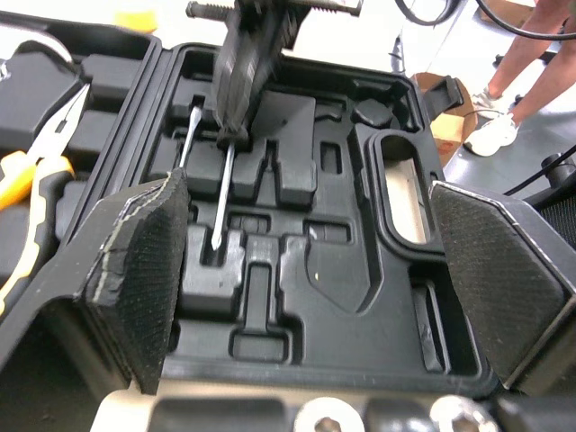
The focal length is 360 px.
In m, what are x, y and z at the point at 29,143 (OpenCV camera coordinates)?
(-0.162, -0.045, 0.220)

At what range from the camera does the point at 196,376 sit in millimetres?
147

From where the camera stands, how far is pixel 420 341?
17.3 centimetres

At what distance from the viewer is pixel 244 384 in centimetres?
15.1

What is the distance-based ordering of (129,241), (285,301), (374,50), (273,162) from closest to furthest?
(129,241) < (285,301) < (273,162) < (374,50)

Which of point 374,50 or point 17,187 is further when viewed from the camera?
point 374,50

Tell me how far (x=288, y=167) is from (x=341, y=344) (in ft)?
0.381

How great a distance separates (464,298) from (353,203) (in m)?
0.150

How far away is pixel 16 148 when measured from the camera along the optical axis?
0.722 feet

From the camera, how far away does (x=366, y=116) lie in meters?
0.273

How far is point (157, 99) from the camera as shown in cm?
24.1

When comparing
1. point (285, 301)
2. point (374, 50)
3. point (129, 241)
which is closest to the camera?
point (129, 241)

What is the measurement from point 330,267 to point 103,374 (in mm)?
148

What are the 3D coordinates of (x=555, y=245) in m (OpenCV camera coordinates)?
(0.048, 0.005, 0.063)

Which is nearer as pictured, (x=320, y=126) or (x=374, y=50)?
(x=320, y=126)

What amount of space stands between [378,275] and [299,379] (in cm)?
7.1

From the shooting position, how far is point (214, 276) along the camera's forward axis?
6.98 inches

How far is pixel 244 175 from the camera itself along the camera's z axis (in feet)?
0.738

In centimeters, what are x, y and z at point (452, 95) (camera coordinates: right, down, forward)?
(13.0, -9.4, 27.8)

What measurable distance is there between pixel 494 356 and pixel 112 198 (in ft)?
0.281

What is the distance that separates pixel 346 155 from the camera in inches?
10.18

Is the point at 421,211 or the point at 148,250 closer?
the point at 148,250

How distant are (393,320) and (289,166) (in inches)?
4.49
